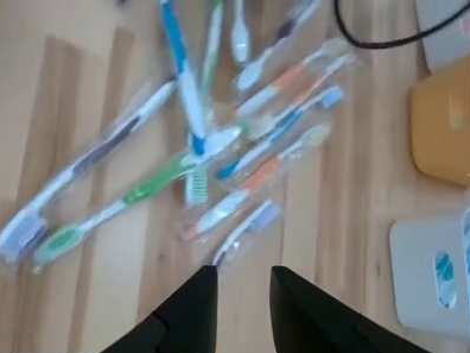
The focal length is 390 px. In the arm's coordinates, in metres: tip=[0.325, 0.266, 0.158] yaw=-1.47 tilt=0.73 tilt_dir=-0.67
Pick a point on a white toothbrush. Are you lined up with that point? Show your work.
White toothbrush: pixel (240, 33)
Spot straight below the gripper: (89, 274)
Offset right in the picture ~ 0.111 m
Offset up in the picture ~ 0.198 m
Picture right, in the arm's axes = (cos(yaw), sin(yaw)) = (cos(-1.47), sin(-1.47)) = (0.101, -0.995)
Picture up, in the arm's axes = (-sin(yaw), cos(yaw)) = (0.995, 0.101)
Move = offset right * picture right + offset up * picture up = 0.111 * (0.101, -0.995) + 0.198 * (0.995, 0.101) = (0.208, -0.090) m
Target = tip + move = (0.325, 0.266) + (0.208, -0.090) = (0.533, 0.176) m
Distance to move = sqrt(0.208**2 + (-0.090)**2) = 0.227 m
Lined up (within 0.02 m)? 0.227 >= 0.02, so no
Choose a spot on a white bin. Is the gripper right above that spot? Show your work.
White bin: pixel (425, 237)
Spot straight below the gripper: (89, 274)
Offset right in the picture ~ 0.339 m
Offset up in the picture ~ 0.038 m
Picture right, in the arm's axes = (cos(yaw), sin(yaw)) = (cos(-1.47), sin(-1.47)) = (0.101, -0.995)
Picture up, in the arm's axes = (-sin(yaw), cos(yaw)) = (0.995, 0.101)
Move = offset right * picture right + offset up * picture up = 0.339 * (0.101, -0.995) + 0.038 * (0.995, 0.101) = (0.072, -0.333) m
Target = tip + move = (0.325, 0.266) + (0.072, -0.333) = (0.397, -0.067) m
Distance to move = sqrt(0.072**2 + (-0.333)**2) = 0.341 m
Lined up (within 0.02 m)? 0.341 >= 0.02, so no
